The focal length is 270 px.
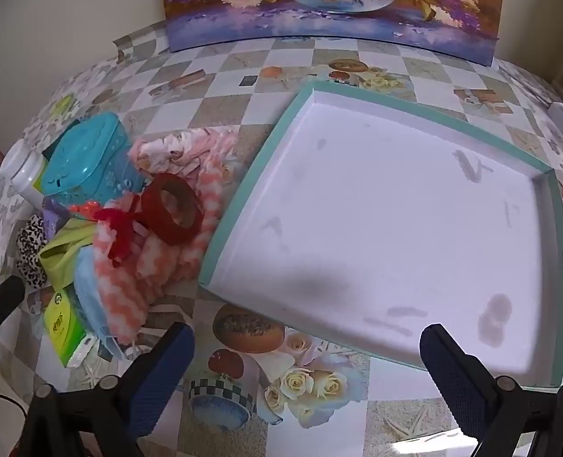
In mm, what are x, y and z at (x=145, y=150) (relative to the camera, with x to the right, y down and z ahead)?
(-102, -59, 181)

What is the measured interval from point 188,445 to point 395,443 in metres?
0.149

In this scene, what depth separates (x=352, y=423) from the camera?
0.468 ft

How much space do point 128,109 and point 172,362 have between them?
0.395m

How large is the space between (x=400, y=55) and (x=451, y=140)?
0.195m

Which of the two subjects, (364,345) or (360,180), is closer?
(364,345)

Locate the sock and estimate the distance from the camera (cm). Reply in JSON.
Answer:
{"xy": [131, 287], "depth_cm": 17.6}

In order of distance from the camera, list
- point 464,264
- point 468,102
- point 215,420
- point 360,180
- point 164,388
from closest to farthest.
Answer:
point 164,388 < point 215,420 < point 464,264 < point 360,180 < point 468,102

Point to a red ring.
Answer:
(173, 209)

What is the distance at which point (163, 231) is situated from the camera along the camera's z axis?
18.4cm

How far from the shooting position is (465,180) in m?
0.213

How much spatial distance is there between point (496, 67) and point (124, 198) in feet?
1.950

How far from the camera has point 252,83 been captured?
0.313 metres

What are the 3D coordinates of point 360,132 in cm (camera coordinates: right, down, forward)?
(7.6, -9.6, 25.0)

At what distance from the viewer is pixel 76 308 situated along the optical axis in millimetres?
183

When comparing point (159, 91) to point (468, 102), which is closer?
point (468, 102)

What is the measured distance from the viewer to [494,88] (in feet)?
0.926

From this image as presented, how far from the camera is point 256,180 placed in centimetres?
21.6

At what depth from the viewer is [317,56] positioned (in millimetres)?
331
